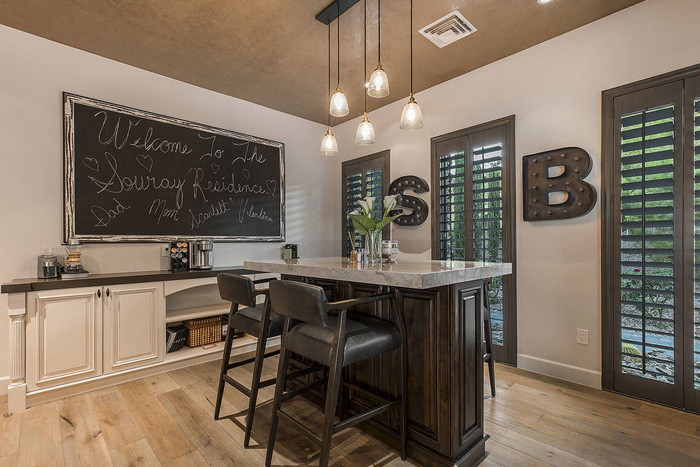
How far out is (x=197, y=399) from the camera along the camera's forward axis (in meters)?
2.48

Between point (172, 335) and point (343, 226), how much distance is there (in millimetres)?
2475

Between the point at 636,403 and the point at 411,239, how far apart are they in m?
2.30

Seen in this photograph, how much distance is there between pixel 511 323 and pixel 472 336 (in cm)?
155

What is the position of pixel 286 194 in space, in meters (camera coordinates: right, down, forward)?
(-0.81, -0.50, 4.40)

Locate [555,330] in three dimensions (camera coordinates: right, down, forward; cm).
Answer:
(167, 79, 281)

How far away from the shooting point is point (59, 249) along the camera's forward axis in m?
2.81

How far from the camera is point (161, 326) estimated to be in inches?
116

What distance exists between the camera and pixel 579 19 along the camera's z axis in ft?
8.47

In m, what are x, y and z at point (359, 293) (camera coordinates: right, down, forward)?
(0.05, 0.36, 2.10)

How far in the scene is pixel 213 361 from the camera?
328 cm

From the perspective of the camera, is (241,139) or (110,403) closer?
(110,403)

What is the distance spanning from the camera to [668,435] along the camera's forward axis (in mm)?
1965

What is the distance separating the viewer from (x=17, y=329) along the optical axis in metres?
2.36

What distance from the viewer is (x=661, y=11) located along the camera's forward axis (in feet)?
7.64

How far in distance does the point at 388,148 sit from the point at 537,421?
10.2 feet

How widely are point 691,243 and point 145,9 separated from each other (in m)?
3.96

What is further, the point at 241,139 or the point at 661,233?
the point at 241,139

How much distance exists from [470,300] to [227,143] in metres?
3.17

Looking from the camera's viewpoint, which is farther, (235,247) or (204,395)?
(235,247)

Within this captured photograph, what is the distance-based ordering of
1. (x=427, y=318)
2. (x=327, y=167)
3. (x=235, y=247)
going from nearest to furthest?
(x=427, y=318) < (x=235, y=247) < (x=327, y=167)

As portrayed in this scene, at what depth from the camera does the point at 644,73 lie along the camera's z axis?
2395 mm

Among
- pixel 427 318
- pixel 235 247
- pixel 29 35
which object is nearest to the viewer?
pixel 427 318
